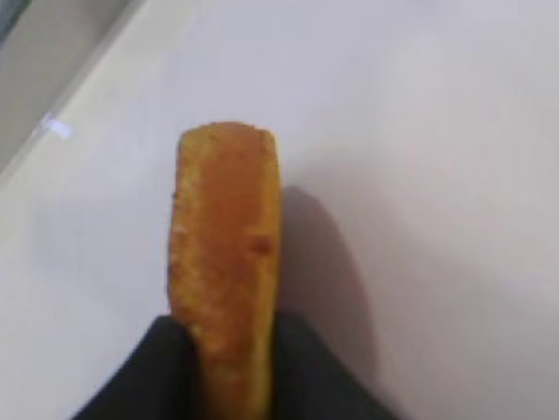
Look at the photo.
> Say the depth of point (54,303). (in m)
That's 0.243 m.
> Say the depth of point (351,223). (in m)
That's 0.172 m.
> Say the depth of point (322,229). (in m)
That's 0.177 m.
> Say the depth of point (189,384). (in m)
That's 0.105 m.
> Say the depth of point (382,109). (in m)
That's 0.167 m.
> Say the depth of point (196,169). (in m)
That's 0.119 m.
